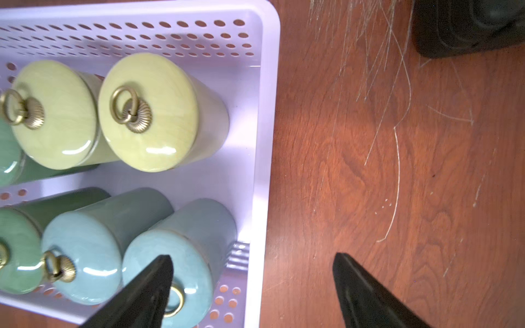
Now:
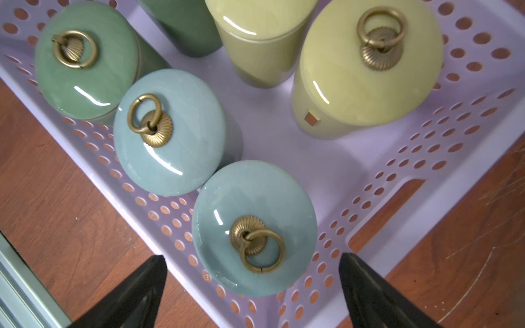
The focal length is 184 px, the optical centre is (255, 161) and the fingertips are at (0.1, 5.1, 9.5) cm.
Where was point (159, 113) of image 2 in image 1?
[55, 260]
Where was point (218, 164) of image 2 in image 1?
[118, 250]
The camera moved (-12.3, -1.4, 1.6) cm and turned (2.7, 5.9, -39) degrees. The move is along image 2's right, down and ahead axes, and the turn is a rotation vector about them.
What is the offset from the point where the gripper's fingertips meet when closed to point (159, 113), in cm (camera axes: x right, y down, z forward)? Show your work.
Match in image 1: (55, 260)
Lens distortion: small
Corrected for the turn = (55, 260) rotated by (-2.7, -5.9, 39) degrees = (-18, 106)
Shift in x = -18 - 159 = -177 px
Pixels from centre = -18 - 255 = -273 px
Depth = (focal length * move right - pixels from centre * move ahead) / shift = (184 * (-12.3) - (-273) * 1.6) / (-177) = (-2263.2 - (-436.8)) / (-177) = -1826.4 / (-177) = 10.3 cm
Right of the camera: about -5.4 cm
Down from the camera: about -2.5 cm
From the fingertips = (right, down, depth) - fingertips = (-5.4, -2.5, 10.3) - (0.1, 5.1, 9.5) = (-5.5, -7.6, 0.8) cm
Would the fingertips close on that exact spot? no
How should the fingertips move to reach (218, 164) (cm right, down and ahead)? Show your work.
Match in image 1: (118, 250)
Lens distortion: small
Corrected for the turn = (118, 250) rotated by (-2.7, -5.9, 39) degrees = (52, 144)
Shift in x = 52 - 218 = -166 px
Pixels from centre = 52 - 255 = -203 px
Depth = (focal length * move right - pixels from centre * move ahead) / shift = (184 * (-12.3) - (-203) * 1.6) / (-166) = (-2263.2 - (-324.8)) / (-166) = -1938.4 / (-166) = 11.7 cm
Right of the camera = (x - centre x) * depth / focal length = (218 - 255) * 11.7 / 184 = -2.4 cm
Down from the camera = (y - centre y) * depth / focal length = (164 - 161) * 11.7 / 184 = 0.2 cm
From the fingertips = (right, down, depth) - fingertips = (-2.4, 0.2, 11.7) - (0.1, 5.1, 9.5) = (-2.5, -4.9, 2.2) cm
Would the fingertips close on that exact spot? no
